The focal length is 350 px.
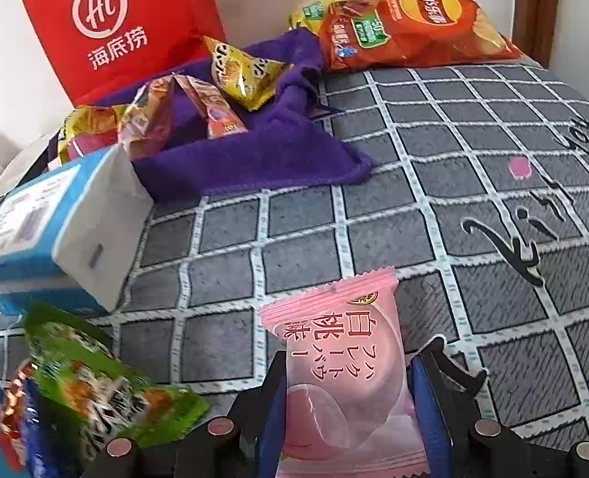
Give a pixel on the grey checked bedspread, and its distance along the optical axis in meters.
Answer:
[544, 161], 0.172 meters

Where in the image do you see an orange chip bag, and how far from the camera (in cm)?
(410, 32), 27.3 cm

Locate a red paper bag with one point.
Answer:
[123, 4]

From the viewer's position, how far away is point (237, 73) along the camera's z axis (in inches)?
10.87

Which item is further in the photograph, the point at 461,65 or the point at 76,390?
the point at 461,65

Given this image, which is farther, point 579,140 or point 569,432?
point 579,140

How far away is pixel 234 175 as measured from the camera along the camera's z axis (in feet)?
0.686

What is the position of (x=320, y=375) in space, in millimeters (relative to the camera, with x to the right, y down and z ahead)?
(8, 44, 105)

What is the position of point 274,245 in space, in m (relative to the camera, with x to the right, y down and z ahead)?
(-0.010, 0.003, 0.177)

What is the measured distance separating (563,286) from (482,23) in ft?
0.944

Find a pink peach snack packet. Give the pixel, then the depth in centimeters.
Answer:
[342,369], 10.5 centimeters

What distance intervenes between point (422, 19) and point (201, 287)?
0.309 meters

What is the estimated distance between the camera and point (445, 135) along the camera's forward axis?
0.205 meters

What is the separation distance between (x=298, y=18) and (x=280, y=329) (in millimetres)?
378

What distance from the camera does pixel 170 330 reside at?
16.0cm

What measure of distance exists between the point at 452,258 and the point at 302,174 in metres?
0.099

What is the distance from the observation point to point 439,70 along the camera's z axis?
0.275 metres

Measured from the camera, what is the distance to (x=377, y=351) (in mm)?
107

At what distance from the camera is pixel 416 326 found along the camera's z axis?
12.7 cm

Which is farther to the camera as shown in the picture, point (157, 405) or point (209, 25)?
point (209, 25)

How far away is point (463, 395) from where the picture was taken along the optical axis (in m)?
0.082
